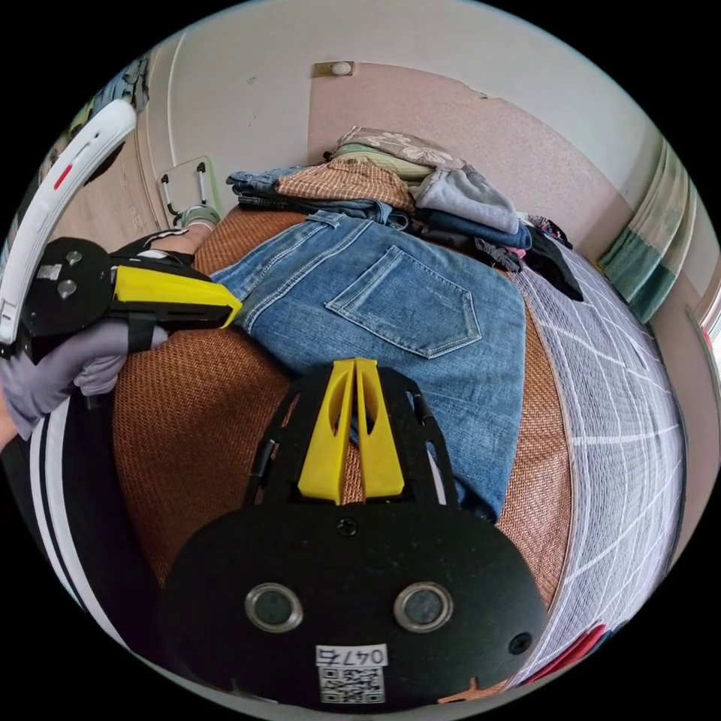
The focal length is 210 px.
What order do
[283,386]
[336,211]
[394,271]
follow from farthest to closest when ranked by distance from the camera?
[336,211], [394,271], [283,386]

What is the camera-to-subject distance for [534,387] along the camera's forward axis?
0.255 metres

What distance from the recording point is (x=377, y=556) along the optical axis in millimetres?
39

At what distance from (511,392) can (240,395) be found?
1.008 ft

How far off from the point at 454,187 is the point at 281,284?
1.738 feet

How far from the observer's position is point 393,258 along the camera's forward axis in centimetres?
29.7

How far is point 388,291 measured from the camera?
27.0cm

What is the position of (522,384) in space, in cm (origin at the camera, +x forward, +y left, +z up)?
(22.2, -20.1, -2.1)

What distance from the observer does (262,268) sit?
10.36 inches

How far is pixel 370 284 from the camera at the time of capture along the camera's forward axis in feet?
0.880

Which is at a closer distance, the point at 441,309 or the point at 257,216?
the point at 441,309

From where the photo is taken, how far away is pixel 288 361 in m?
0.212

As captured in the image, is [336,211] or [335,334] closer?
[335,334]

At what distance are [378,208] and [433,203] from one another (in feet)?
0.393

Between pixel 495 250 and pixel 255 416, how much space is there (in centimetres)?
56.0

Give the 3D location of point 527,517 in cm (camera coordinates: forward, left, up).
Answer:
(16.4, -19.4, -17.7)

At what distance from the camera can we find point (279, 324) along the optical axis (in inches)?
8.74

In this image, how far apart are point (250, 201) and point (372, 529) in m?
0.670

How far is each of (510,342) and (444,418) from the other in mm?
167

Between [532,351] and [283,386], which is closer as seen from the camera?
[283,386]

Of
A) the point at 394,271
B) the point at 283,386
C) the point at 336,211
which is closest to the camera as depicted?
the point at 283,386

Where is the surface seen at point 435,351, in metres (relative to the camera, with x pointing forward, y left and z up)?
(0.231, -0.082, 0.018)

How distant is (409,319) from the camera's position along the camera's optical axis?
10.01 inches
